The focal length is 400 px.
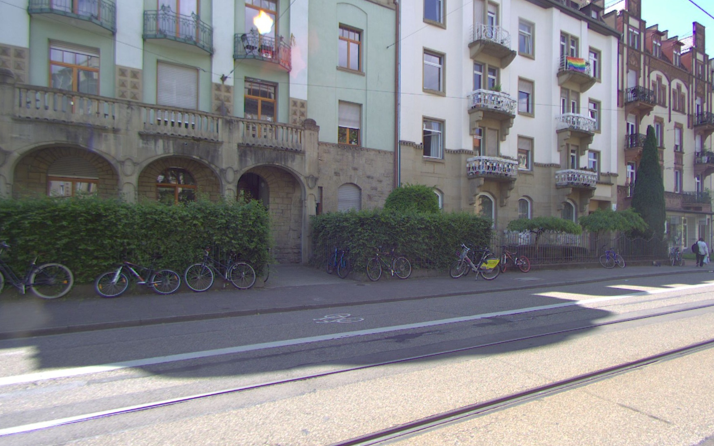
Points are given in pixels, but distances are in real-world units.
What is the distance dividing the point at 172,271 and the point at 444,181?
1570 cm

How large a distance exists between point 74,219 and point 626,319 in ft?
36.2

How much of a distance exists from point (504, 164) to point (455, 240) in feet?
32.7

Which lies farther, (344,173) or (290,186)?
(344,173)

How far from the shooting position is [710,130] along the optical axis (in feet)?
127

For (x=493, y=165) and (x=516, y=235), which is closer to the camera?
(x=493, y=165)

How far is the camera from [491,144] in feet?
76.8

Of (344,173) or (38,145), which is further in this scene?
(344,173)

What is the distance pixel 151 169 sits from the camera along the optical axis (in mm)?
14345

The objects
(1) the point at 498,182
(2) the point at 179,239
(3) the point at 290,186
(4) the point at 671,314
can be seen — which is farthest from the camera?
(1) the point at 498,182

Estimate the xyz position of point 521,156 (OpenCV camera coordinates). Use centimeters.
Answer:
(1119, -433, 2742)

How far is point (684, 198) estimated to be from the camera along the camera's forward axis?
35.8 metres

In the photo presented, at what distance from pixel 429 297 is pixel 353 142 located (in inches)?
447

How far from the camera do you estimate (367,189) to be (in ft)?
63.5

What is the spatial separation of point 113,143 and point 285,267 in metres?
6.49

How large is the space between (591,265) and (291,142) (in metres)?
14.0

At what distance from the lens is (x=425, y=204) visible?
48.3 feet

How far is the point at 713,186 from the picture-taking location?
129ft

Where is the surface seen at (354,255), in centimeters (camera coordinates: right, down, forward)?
(-8, 96, 1235)

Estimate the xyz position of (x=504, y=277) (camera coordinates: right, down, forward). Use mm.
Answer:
(4728, 1683, 12867)

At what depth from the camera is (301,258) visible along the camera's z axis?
51.1 feet

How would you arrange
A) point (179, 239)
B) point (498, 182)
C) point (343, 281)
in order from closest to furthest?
point (179, 239)
point (343, 281)
point (498, 182)

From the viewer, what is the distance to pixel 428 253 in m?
13.6
